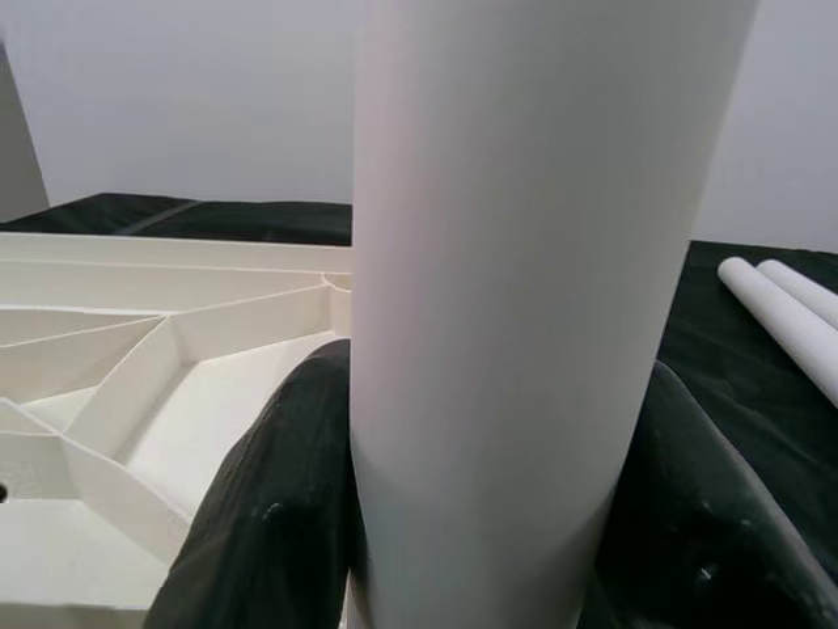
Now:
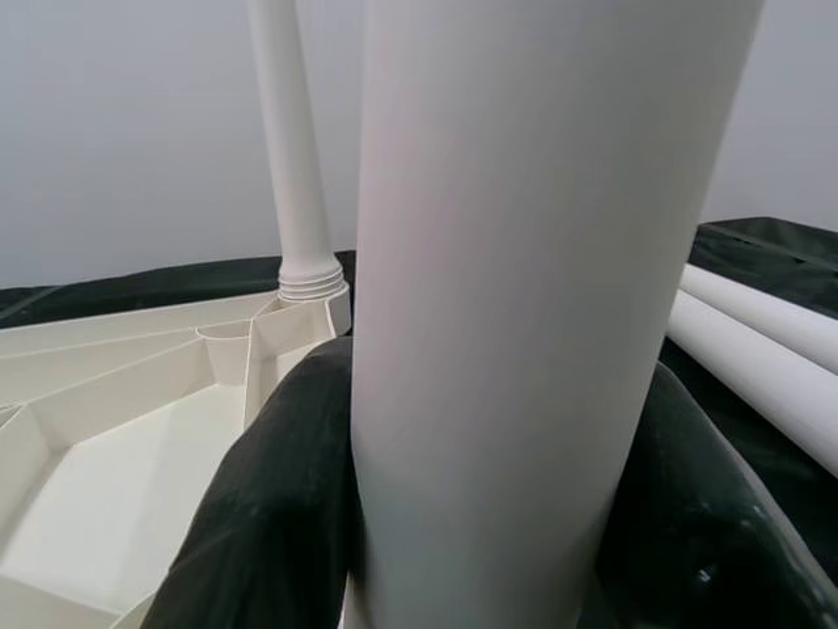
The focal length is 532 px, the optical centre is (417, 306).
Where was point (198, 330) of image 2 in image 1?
[324, 276]
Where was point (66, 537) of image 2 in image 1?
[186, 451]
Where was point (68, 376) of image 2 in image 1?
[203, 295]
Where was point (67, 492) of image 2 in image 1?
[191, 406]
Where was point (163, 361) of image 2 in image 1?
[287, 298]
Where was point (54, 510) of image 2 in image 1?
[179, 421]
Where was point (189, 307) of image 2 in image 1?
[319, 250]
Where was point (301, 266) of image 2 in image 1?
hidden
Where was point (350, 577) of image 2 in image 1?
on the gripper
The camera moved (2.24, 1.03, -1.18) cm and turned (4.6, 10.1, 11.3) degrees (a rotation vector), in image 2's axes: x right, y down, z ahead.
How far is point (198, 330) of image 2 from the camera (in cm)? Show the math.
Same point in image 1: (324, 276)
Lens distortion: small
With the camera's turn undone = (324, 276) rotated by (-4.6, -10.1, -11.3) degrees = (224, 347)
Parallax in x = 224 - 198 = 26 px
Pixels from centre = 224 - 417 = -193 px
Depth = (focal length * move right - pixels from centre * move ahead) / parallax = (532 * 2.24 - (-193) * (-1.18)) / 26 = (1191.68 - 227.74) / 26 = 963.94 / 26 = 37.1 cm
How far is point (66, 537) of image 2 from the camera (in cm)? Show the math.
Same point in image 1: (186, 451)
Lens distortion: small
With the camera's turn undone = (186, 451) rotated by (-4.6, -10.1, -11.3) degrees = (98, 573)
Parallax in y = 573 - 537 = 36 px
Pixels from centre = 573 - 306 = 267 px
Depth = (focal length * move down - pixels from centre * move ahead) / parallax = (532 * 1.03 - 267 * (-1.18)) / 36 = (547.96 - (-315.06)) / 36 = 863.02 / 36 = 24.0 cm
